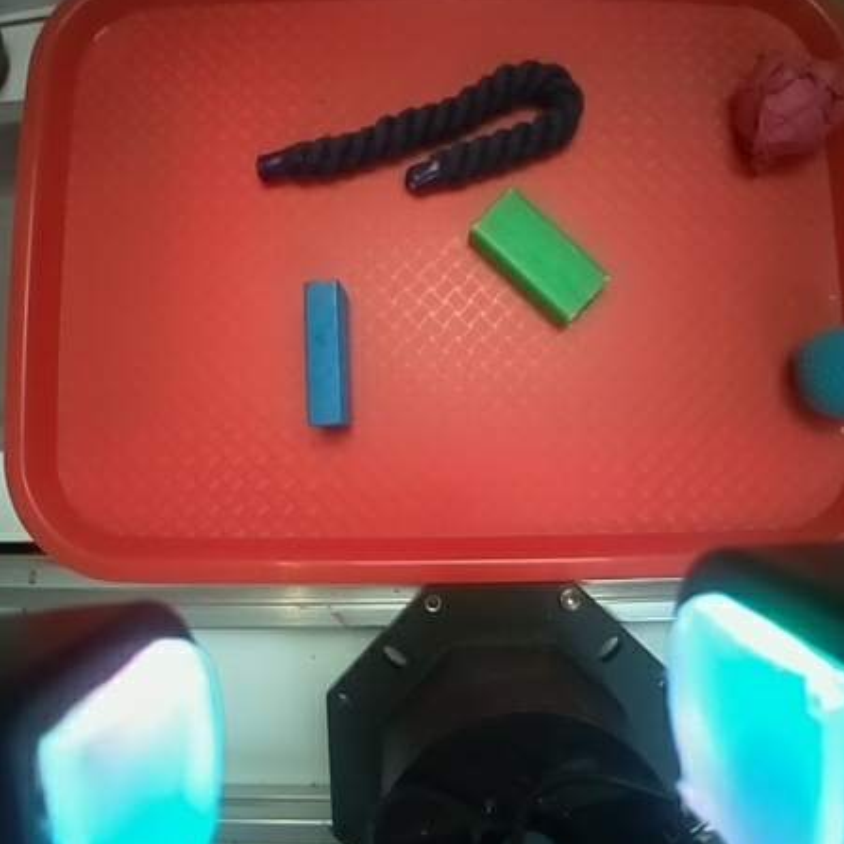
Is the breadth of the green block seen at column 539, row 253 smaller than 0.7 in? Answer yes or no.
no
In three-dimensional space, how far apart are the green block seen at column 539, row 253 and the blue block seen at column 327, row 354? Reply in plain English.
The straight-line distance between the green block seen at column 539, row 253 and the blue block seen at column 327, row 354 is 4.1 in.
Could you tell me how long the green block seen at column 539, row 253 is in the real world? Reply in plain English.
End to end, the green block seen at column 539, row 253 spans about 2.4 in.
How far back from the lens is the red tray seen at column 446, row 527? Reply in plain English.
The z-distance from the camera to the red tray seen at column 446, row 527 is 11.2 in.
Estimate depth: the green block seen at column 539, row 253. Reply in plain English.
The distance between the lens and the green block seen at column 539, row 253 is 11.0 in.
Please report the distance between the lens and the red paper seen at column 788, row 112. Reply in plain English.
Along the camera's viewing axis, the red paper seen at column 788, row 112 is 10.5 in out.
